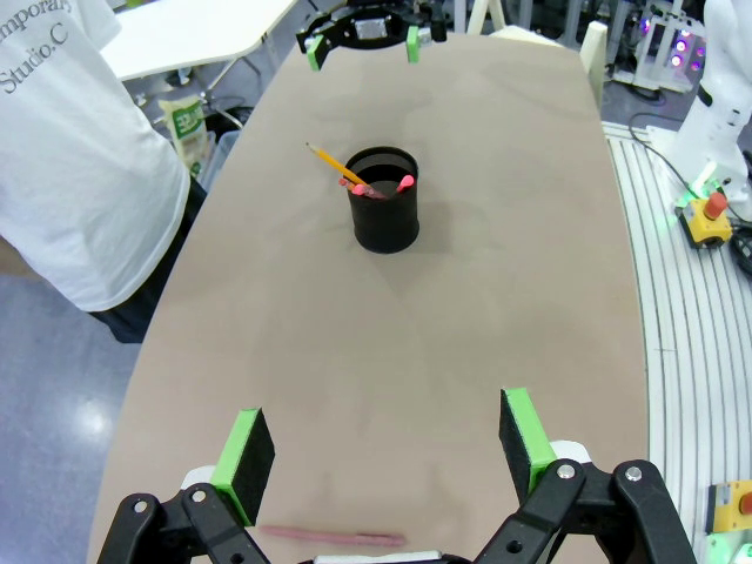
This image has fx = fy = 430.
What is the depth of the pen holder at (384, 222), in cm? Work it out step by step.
Real size ≈ 12.6 cm
Edges: (381, 147), (383, 253)
Size in pixels = √((383 - 381)² + (253 - 147)²) = 106 px
Depth = focal length · real size / size in pixels = 430 · 12.6 / 106 = 51.1 cm
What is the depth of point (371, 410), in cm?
42.8
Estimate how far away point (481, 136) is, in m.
0.609
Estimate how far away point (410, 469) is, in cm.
39.6
